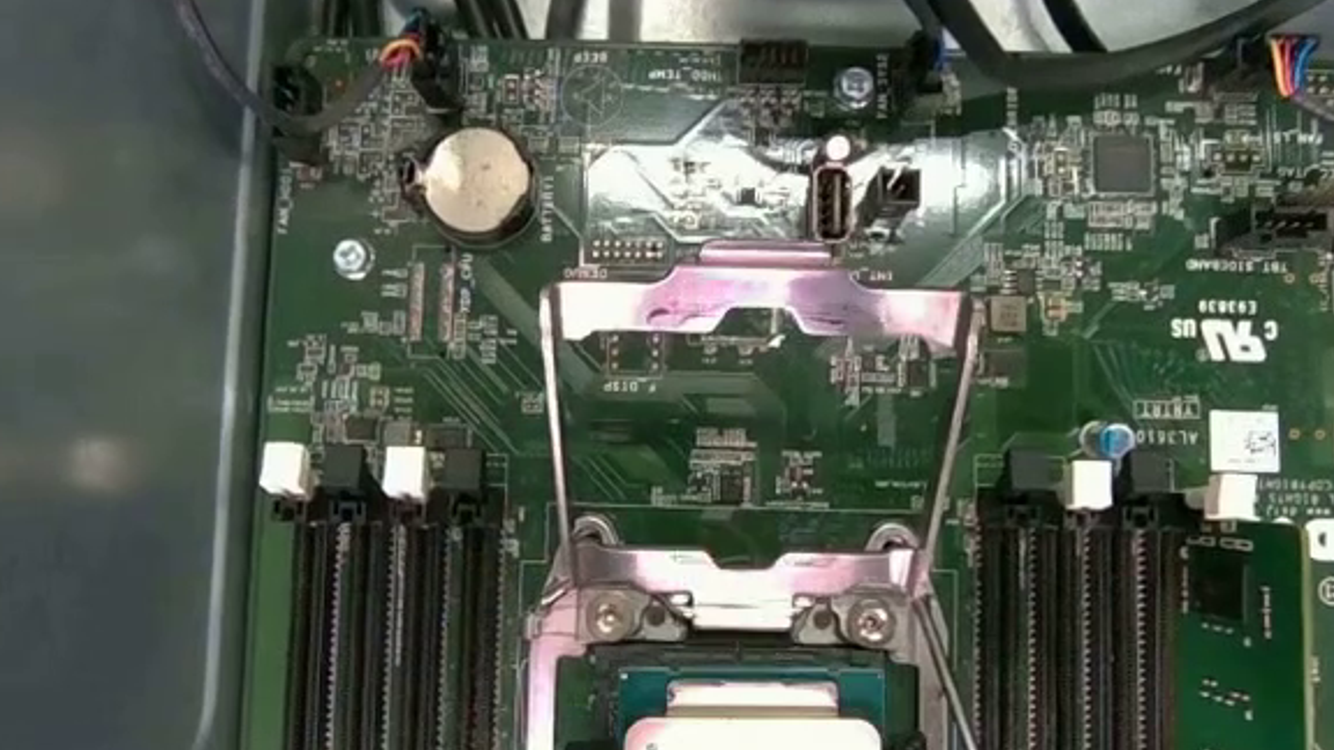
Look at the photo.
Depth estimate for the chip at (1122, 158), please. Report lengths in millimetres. 175 mm
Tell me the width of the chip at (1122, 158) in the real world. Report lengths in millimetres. 12 mm
